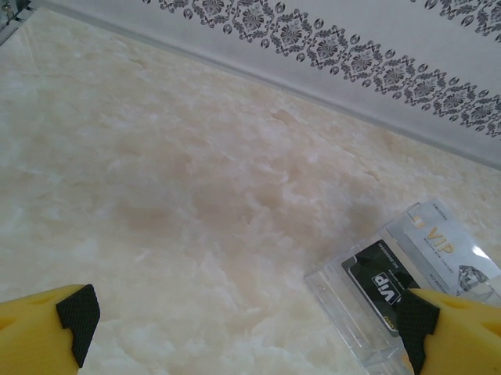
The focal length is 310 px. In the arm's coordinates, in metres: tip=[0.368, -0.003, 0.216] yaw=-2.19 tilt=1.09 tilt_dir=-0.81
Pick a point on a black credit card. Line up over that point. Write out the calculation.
Black credit card: at (380, 285)
Going straight down, the gripper lands at: (161, 362)
Offset right in the image: about 0.204 m
Offset up in the image: about 0.074 m
Image right, in the arm's axes = (cos(yaw), sin(yaw)) = (cos(-2.19), sin(-2.19)) = (-0.580, -0.814)
Image up, in the arm's axes = (-sin(yaw), cos(yaw)) = (0.814, -0.580)
Move = offset right * image right + offset up * image up = 0.204 * (-0.580, -0.814) + 0.074 * (0.814, -0.580) = (-0.058, -0.209) m
Target = tip + move = (0.368, -0.003) + (-0.058, -0.209) = (0.310, -0.212) m
Distance to move = sqrt((-0.058)^2 + (-0.209)^2) = 0.217 m
Lined up before moving (within 0.02 m)? 0.217 >= 0.02, so no
